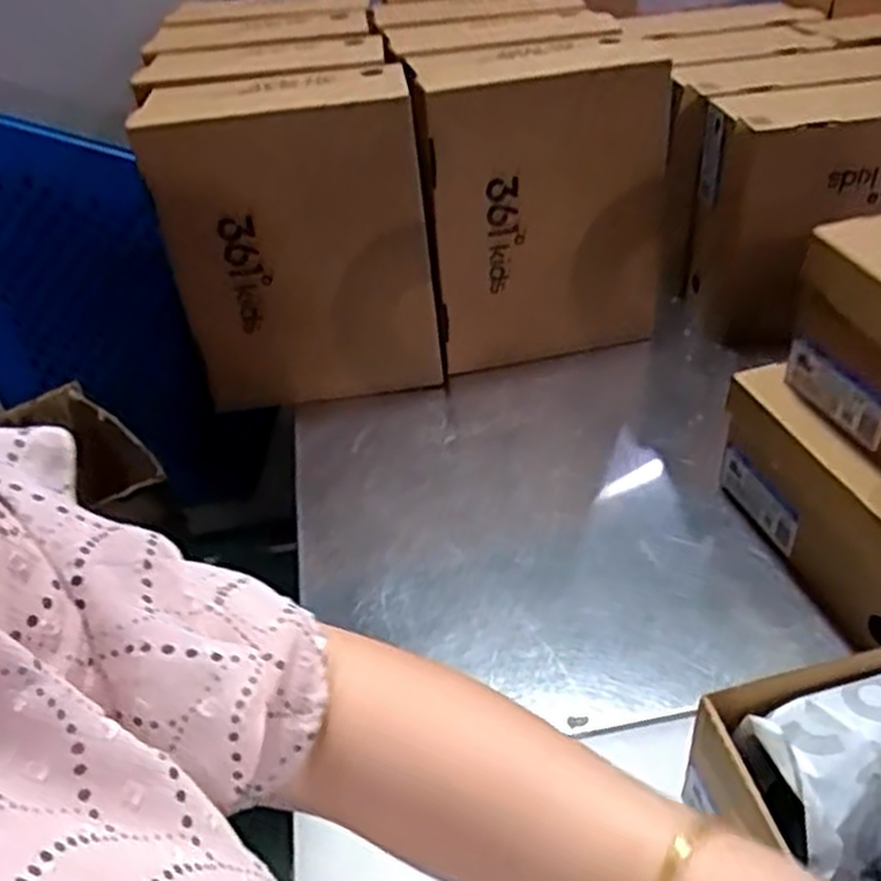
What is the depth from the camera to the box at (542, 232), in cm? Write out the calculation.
Opposite edges: (540, 56), (540, 359)
Real span across the line of sight ≈ 32.0 cm
Span in pixels = 359 − 56 = 303 px
Focal length ≈ 870 px
Distance = focal length × real span ÷ span in pixels = 870 × 32.0 ÷ 303 = 91.9 cm
